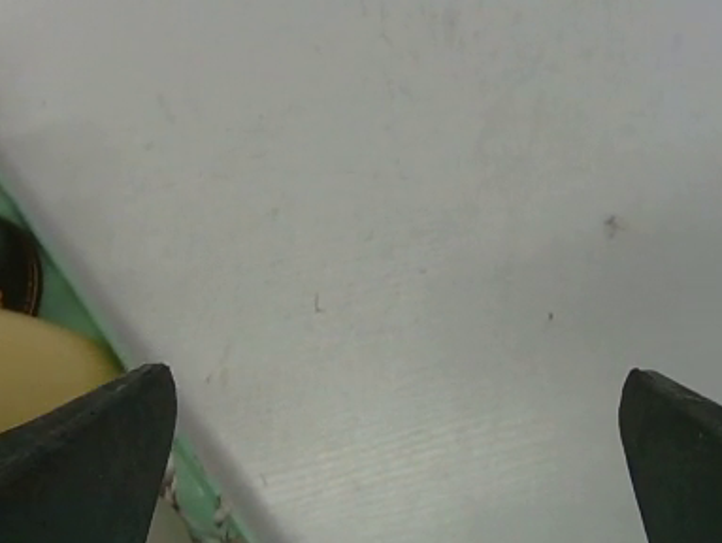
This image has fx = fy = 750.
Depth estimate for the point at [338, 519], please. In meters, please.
approximately 0.328 meters

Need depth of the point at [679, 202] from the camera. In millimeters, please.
approximately 326 millimeters

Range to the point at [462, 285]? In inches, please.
approximately 13.6 inches

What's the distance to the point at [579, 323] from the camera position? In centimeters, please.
approximately 32.3 centimeters

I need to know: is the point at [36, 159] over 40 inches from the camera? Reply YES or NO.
NO

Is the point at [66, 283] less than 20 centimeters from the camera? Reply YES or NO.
NO

